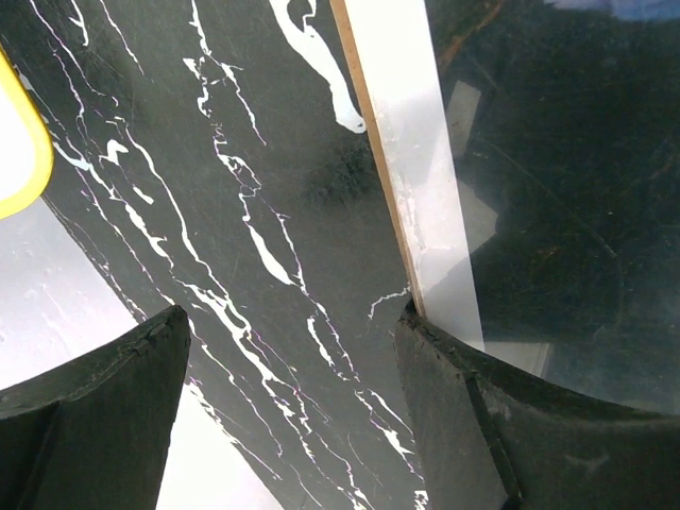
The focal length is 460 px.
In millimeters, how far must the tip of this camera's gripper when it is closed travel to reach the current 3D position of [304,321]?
34

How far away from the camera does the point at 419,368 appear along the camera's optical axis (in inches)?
4.85

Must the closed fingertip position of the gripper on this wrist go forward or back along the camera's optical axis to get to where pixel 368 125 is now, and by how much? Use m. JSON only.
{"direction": "back", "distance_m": 0.034}

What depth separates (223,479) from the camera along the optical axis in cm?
36.7

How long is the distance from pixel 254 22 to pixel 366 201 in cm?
5.4

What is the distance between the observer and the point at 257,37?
0.375ft

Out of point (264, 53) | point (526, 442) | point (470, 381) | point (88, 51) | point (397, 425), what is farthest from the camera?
point (397, 425)

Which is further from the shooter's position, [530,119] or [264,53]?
[264,53]

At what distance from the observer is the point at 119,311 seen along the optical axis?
0.31m

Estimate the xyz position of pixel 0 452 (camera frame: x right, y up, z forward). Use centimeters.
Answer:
(-4.1, -2.4, 5.1)

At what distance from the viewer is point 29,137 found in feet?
0.50

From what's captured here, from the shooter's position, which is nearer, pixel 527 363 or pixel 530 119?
pixel 530 119

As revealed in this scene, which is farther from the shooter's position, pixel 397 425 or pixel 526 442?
pixel 397 425

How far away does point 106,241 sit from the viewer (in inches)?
9.06

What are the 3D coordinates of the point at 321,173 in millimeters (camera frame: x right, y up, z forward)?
(-6, 23, 131)

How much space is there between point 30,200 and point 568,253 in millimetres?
175

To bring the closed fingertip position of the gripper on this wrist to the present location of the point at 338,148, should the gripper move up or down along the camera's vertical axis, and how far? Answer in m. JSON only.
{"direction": "up", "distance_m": 0.047}

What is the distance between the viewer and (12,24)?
160 millimetres

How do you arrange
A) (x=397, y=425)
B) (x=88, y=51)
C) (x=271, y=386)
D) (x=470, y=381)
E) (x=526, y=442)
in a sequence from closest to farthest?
1. (x=526, y=442)
2. (x=470, y=381)
3. (x=88, y=51)
4. (x=397, y=425)
5. (x=271, y=386)

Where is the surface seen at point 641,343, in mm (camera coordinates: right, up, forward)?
(70, -21, 113)

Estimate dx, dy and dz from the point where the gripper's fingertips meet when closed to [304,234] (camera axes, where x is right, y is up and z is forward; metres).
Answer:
(0.004, 0.026, 0.002)

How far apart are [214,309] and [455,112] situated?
0.15 meters

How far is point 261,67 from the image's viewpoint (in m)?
0.12

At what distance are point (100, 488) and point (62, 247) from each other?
0.865 ft

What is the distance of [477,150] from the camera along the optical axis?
0.10 metres

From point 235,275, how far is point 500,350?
4.12 inches

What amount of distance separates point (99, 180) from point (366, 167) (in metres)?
0.14
